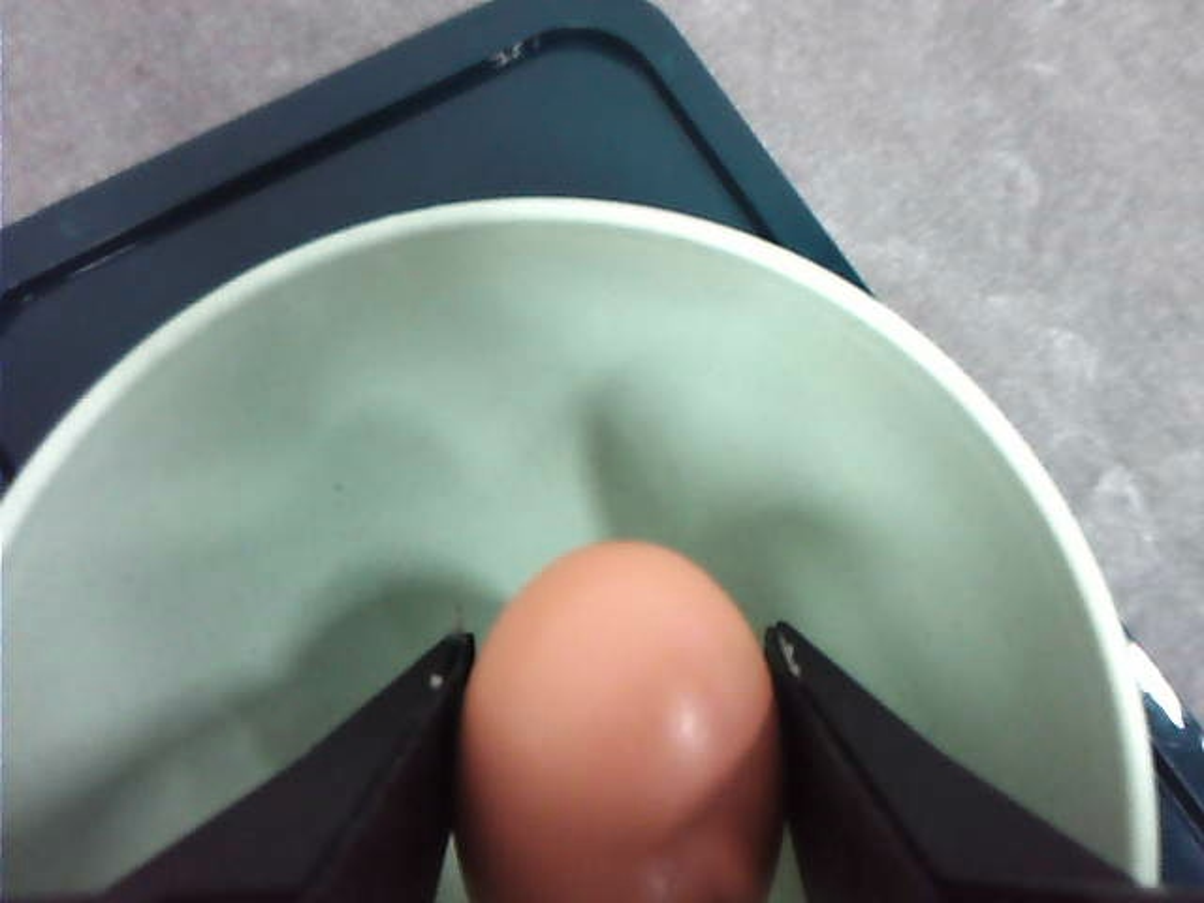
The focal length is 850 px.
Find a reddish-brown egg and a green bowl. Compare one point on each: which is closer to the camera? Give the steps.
Reddish-brown egg: pixel (621, 766), depth ≈ 9.6 cm
Green bowl: pixel (315, 480), depth ≈ 12.7 cm
Depths: 9.6 < 12.7
Closer to the camera: reddish-brown egg
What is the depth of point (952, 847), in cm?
7.5
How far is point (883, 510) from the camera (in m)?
0.123
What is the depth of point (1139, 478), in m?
0.176
